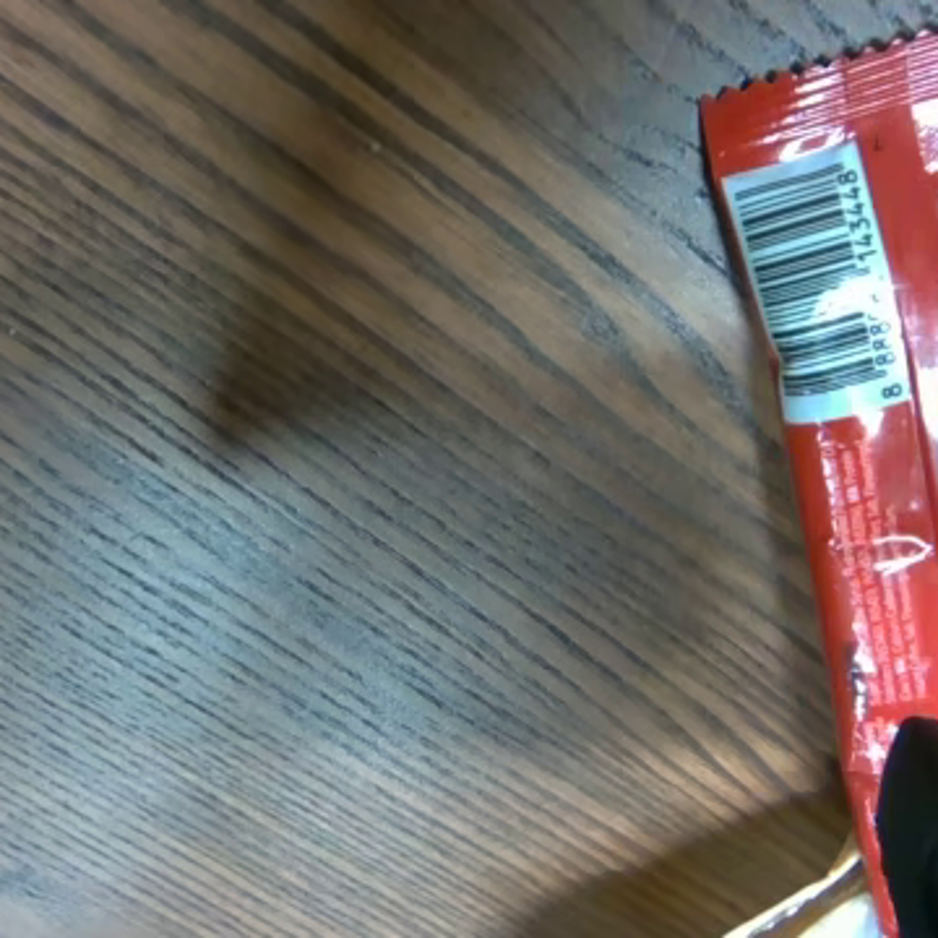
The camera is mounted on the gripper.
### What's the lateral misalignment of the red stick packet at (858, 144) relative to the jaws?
Right by 5.4 centimetres

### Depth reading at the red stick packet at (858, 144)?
10.2 centimetres

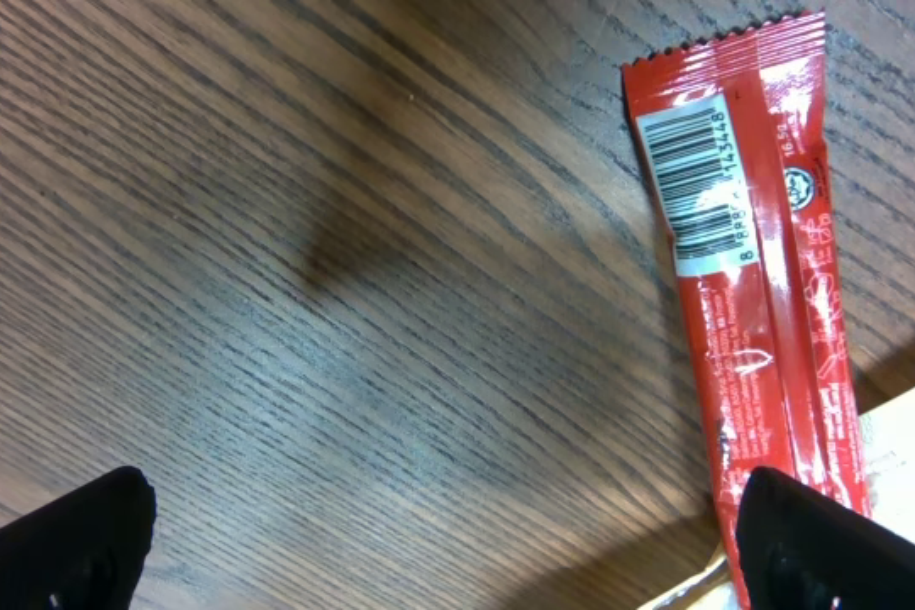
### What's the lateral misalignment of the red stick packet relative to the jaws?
Right by 5.5 centimetres

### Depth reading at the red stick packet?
10.2 centimetres

